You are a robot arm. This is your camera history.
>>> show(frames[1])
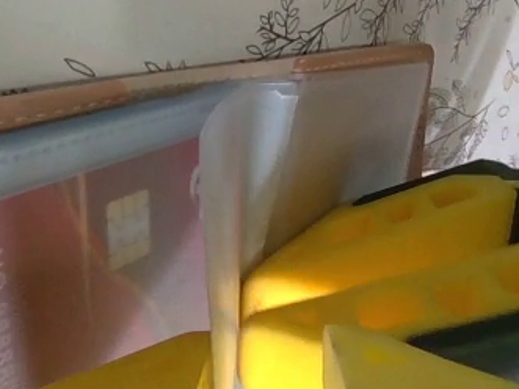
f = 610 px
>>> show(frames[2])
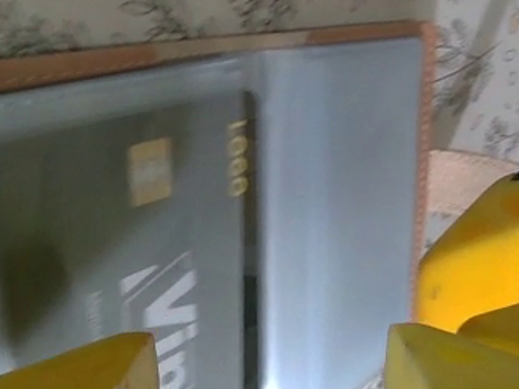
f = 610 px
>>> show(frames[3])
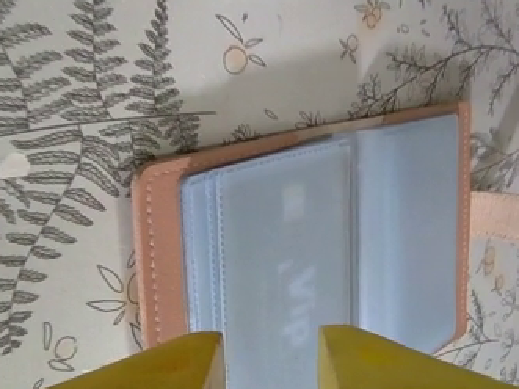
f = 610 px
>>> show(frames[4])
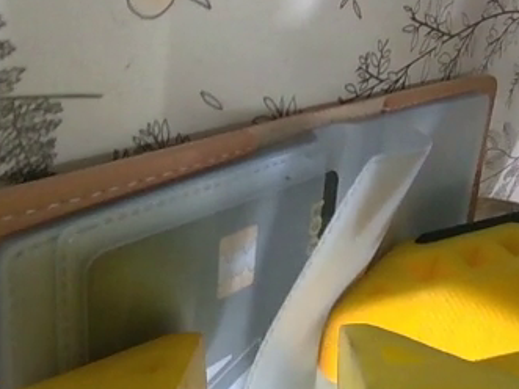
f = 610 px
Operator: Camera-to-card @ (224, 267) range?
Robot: 10.1 cm
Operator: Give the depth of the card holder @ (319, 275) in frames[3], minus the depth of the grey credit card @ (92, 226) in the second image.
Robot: 8.8 cm
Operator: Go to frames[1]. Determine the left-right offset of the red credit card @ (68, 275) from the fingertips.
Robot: Left 3.0 cm
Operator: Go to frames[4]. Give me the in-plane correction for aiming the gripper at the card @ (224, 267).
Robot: Left 0.8 cm and up 0.8 cm
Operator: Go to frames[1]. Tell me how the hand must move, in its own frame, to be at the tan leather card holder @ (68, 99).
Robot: Left 3.1 cm, up 3.7 cm and forward 1.5 cm
